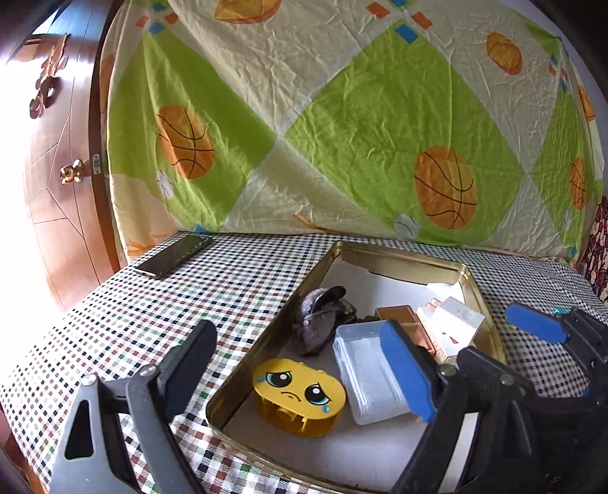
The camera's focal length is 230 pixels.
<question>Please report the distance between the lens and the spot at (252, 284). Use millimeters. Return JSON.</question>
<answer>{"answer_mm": 316}</answer>
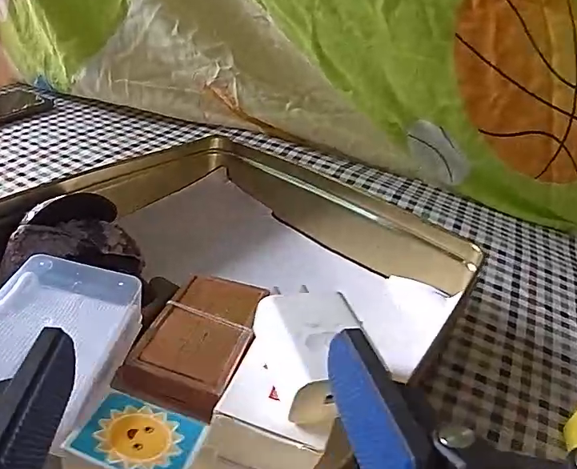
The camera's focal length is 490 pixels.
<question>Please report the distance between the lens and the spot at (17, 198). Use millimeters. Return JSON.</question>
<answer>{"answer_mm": 219}</answer>
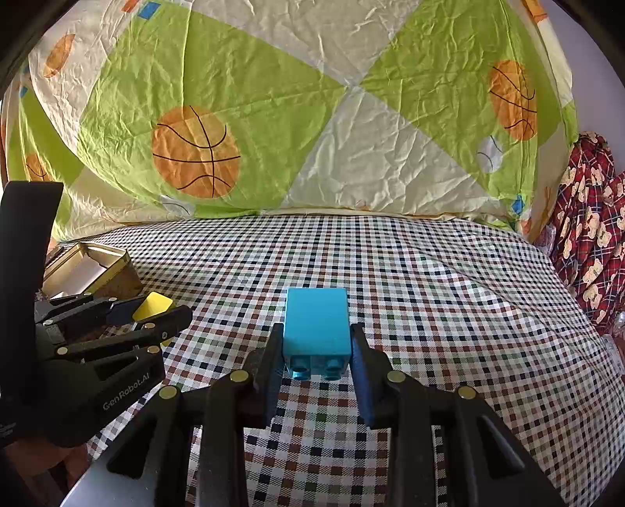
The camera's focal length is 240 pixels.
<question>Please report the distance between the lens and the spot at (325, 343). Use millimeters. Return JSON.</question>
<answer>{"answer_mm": 105}</answer>
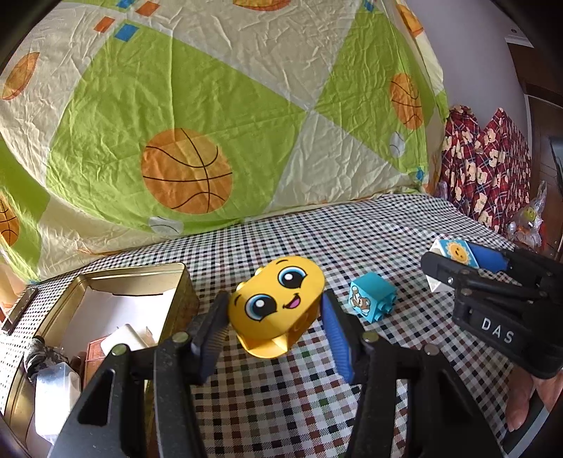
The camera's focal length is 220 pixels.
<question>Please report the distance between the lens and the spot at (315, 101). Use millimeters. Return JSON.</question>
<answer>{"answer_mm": 343}</answer>
